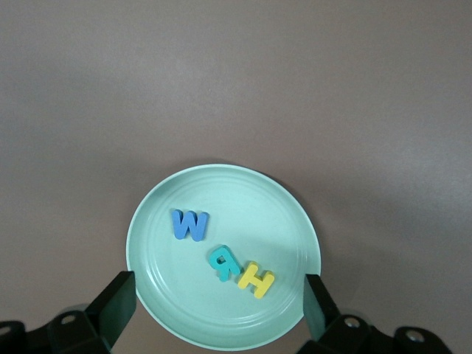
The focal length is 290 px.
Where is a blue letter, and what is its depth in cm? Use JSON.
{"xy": [186, 223], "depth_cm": 30.4}
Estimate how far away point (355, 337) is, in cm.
9.7
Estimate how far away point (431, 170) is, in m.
0.276
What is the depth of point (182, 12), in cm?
28.1
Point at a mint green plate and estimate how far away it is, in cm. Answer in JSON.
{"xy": [256, 219], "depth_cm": 29.9}
